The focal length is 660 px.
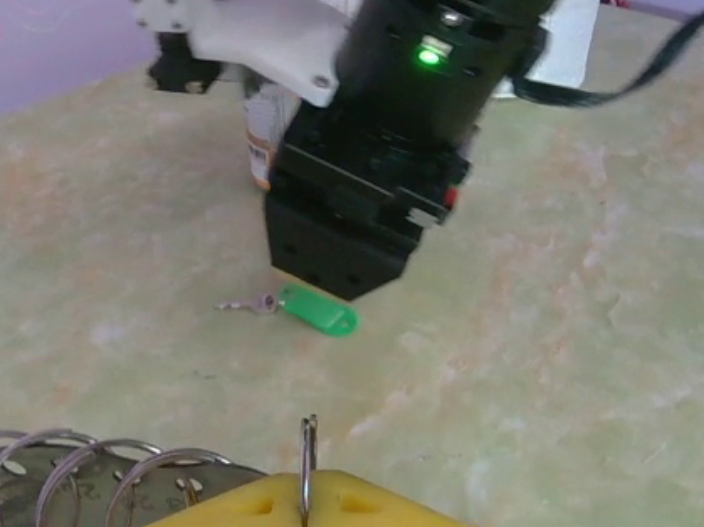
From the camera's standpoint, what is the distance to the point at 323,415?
0.308 meters

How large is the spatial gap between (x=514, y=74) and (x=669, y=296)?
0.205 metres

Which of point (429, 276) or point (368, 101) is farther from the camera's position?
point (429, 276)

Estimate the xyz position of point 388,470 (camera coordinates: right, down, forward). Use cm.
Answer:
(1.5, 8.9, 28.6)

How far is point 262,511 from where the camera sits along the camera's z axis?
0.260 feet

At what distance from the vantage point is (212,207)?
43.6 cm

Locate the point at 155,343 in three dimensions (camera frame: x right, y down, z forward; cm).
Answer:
(-10.4, 4.2, 34.2)

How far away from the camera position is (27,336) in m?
0.346

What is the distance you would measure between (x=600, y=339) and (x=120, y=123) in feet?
1.308

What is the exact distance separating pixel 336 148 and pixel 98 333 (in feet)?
0.644

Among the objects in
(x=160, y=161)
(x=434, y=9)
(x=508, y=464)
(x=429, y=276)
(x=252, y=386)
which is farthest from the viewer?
(x=160, y=161)

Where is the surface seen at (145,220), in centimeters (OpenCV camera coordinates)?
(-13.7, -2.8, 42.7)

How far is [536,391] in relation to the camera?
319 millimetres

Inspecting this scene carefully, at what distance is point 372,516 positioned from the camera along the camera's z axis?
0.078m

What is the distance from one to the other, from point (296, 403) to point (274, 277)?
92 millimetres

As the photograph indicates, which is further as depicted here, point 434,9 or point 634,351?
point 634,351

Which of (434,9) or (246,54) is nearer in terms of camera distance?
(434,9)

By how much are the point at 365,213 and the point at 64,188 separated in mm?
306

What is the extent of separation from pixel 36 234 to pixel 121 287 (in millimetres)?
90

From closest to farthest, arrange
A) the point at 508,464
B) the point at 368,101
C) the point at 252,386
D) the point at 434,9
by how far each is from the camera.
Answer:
the point at 434,9 < the point at 368,101 < the point at 508,464 < the point at 252,386

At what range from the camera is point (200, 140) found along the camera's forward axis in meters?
0.506

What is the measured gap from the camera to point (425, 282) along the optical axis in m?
0.379

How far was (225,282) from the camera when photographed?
380mm
